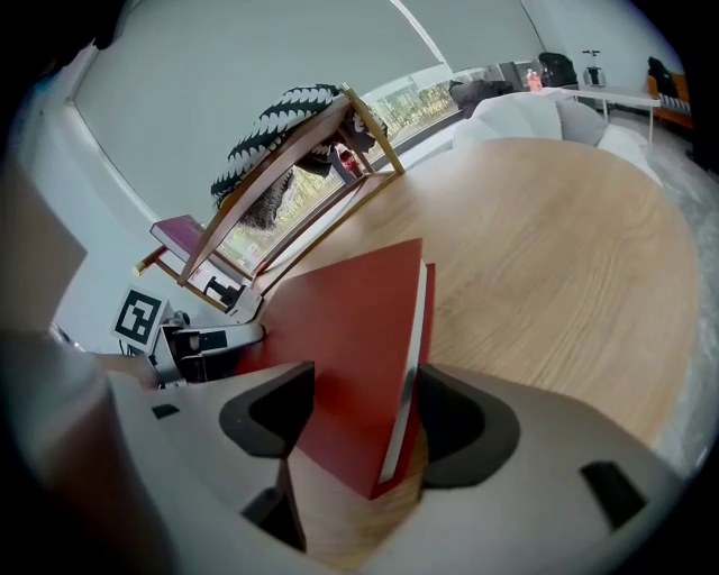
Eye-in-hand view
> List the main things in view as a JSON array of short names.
["red book", "purple book", "wooden table", "wooden rack", "patterned fabric", "black-and-white square marker", "gripper fingers", "window blinds", "white chairs", "white table"]
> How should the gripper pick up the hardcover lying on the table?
Grip it firmly across its thickness, keeping the covers closed.
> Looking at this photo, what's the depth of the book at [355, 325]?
0.124 m
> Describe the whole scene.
A gripper with black fingertips is reaching toward a red book on a round wooden table. A wooden rack holding patterned fabric and a purple book stands beside it, with another device carrying a black-and-white square marker nearby. Behind them are large windows with pale blinds, white chairs and a white table.
